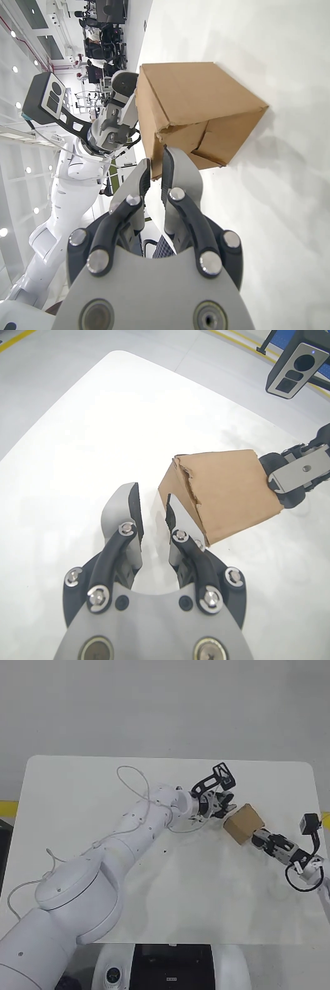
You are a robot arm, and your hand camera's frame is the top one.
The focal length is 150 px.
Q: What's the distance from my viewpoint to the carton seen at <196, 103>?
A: 10.8 centimetres
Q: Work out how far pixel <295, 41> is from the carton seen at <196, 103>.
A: 6.8 centimetres
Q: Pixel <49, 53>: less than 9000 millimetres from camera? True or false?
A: true
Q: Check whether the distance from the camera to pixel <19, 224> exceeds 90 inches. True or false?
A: true
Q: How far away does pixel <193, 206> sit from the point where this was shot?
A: 7.7 centimetres
